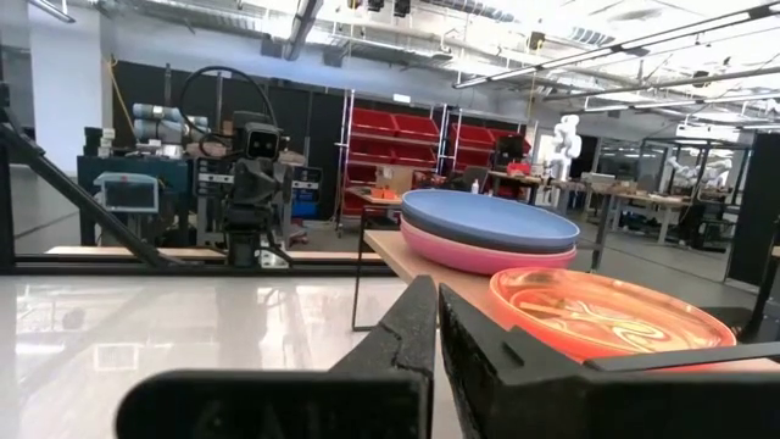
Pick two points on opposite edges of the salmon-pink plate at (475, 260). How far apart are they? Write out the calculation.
Actual size ≈ 15.7 cm
Edges: (406, 241), (564, 267)
Size in pixels = sqrt((564 - 406)^2 + (267 - 241)^2) = 160 px
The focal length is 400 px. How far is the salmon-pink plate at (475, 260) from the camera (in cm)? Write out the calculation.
Depth = focal length * actual size / size in pixels = 400 * 15.7 / 160 = 39.2 cm
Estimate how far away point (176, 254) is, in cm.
76.3
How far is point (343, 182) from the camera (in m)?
4.308
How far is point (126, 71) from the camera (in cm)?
389.4
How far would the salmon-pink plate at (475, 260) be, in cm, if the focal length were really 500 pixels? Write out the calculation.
Depth = focal length * actual size / size in pixels = 500 * 15.7 / 160 = 49.1 cm
